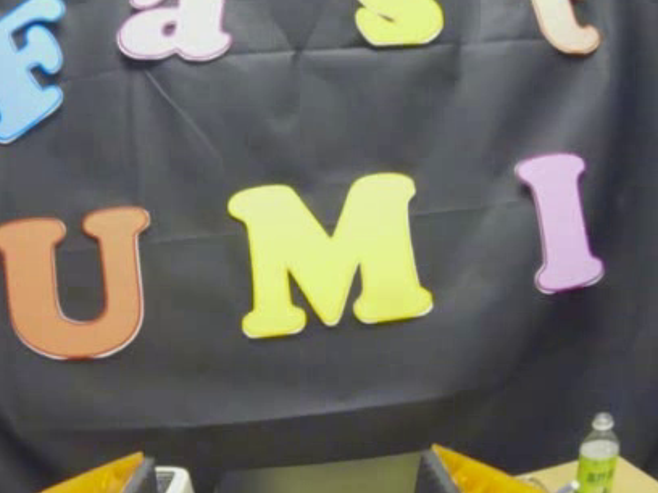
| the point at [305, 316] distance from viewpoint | 93 cm |
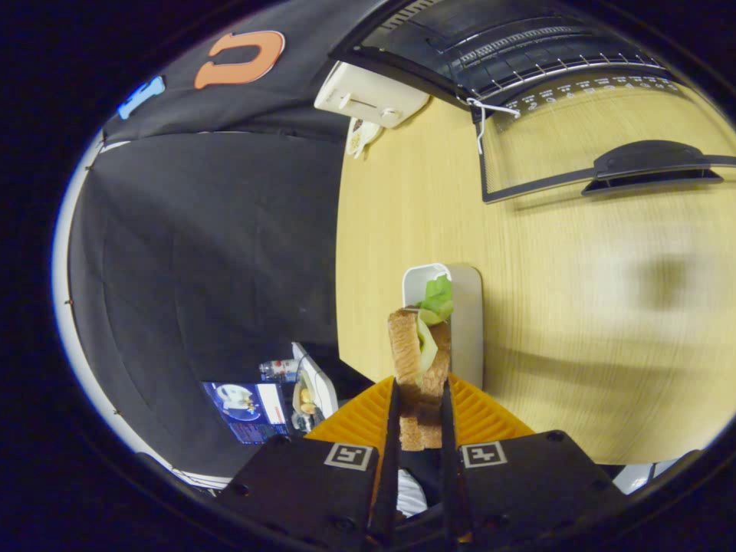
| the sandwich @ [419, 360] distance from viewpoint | 12 cm |
